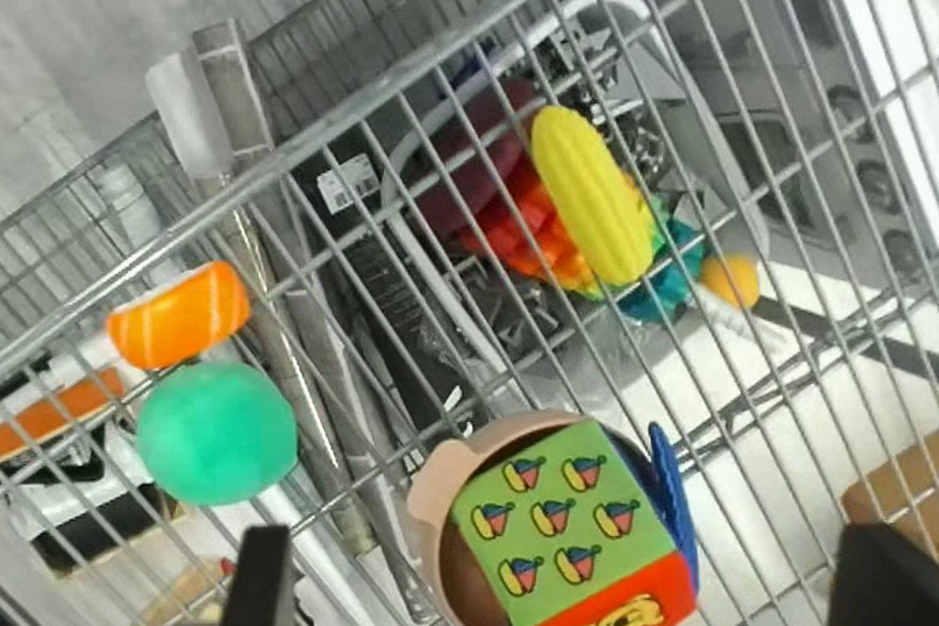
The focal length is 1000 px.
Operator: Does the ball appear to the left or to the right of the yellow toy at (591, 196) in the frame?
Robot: left
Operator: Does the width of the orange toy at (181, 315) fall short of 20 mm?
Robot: no
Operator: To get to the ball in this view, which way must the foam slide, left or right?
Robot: left
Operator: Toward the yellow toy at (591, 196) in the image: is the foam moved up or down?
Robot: up
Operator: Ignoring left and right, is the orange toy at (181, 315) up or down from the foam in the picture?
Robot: up
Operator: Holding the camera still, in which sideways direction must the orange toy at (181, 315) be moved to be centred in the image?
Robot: right
